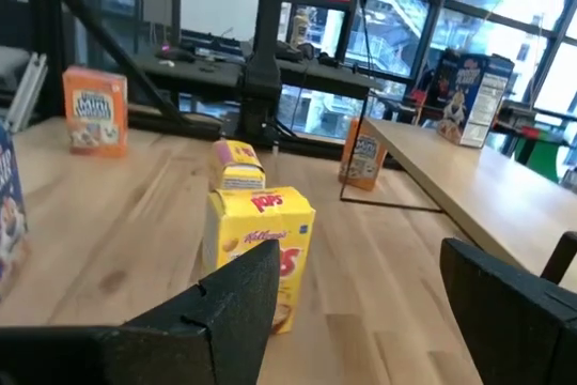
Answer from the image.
### Say how far the blue cereal box at pixel (5, 242) is from the orange cereal box at pixel (95, 89). Measure in millimeters. Format: JSON
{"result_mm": 303}

### How far does the orange cereal box at pixel (95, 89) lie from the point of view of this shot? Measure in millimeters. Format: JSON
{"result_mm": 496}

### How long is the orange cereal box at pixel (95, 89)? Measure in millimeters. Format: JSON
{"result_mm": 125}

